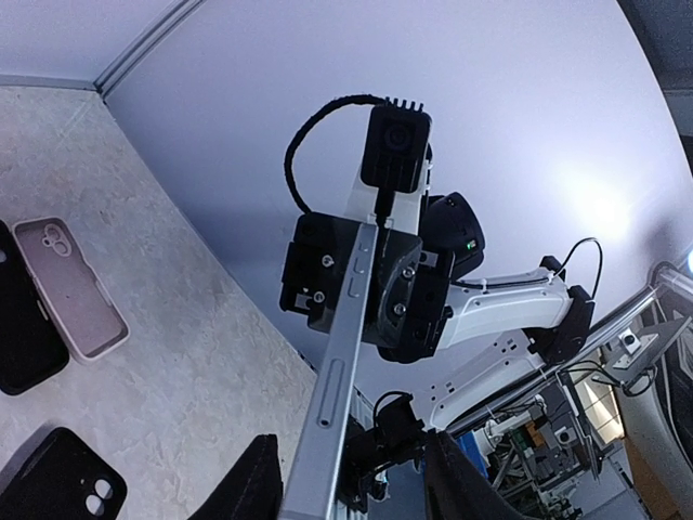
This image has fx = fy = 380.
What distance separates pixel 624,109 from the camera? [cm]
57.2

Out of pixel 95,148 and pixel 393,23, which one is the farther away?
pixel 393,23

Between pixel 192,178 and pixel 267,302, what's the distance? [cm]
26.8

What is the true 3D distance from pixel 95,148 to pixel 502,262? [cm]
70.7

